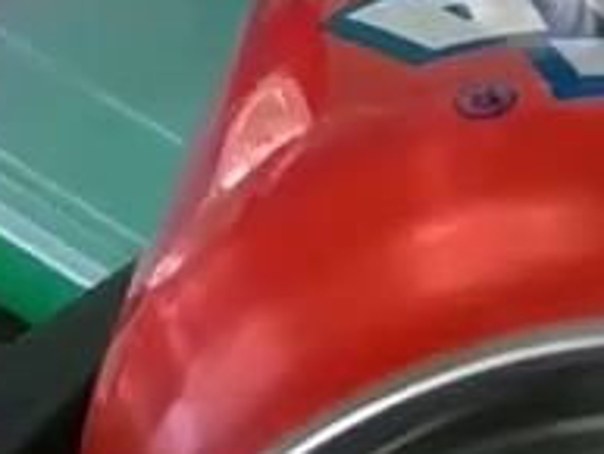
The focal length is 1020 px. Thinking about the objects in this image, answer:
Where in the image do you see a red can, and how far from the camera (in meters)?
(536, 327), 0.058 meters

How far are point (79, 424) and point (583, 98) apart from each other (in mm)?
42

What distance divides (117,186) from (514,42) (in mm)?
284

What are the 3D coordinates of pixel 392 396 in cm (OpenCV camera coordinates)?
(0.5, 0.9, 5.8)

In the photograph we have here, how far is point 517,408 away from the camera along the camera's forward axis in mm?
62

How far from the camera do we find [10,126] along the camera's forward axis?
35.6cm

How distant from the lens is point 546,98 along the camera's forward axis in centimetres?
6.8

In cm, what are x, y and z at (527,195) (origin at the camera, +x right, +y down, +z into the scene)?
(1.4, -0.2, 6.2)

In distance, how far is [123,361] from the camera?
74 millimetres

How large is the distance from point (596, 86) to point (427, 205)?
0.016 meters

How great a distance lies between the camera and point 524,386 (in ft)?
0.198

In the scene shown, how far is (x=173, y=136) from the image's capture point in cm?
34.0

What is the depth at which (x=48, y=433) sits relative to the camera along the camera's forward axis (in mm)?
72

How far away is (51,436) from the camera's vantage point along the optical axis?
7.2 centimetres
